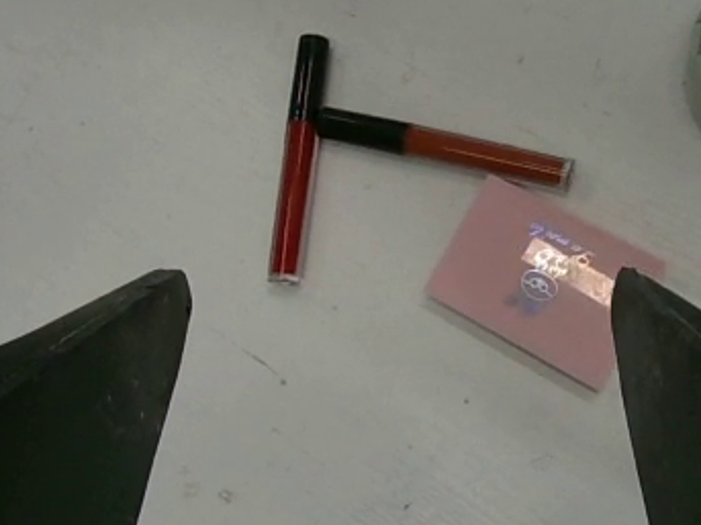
1. distance camera pixel (142, 331)
[cm] Roughly is fine.
13 cm
2. How far does the camera sit from pixel (466, 197) (cm)? Roughly is fine.
31 cm
3. Is pixel (344, 64) out past 10 cm from the camera? True or false?
True
4. what depth is pixel (571, 156) at
[cm] Roughly is fine.
30 cm
5. Between pixel (610, 501) and pixel (211, 456), which is at greater depth?
Pixel (211, 456)
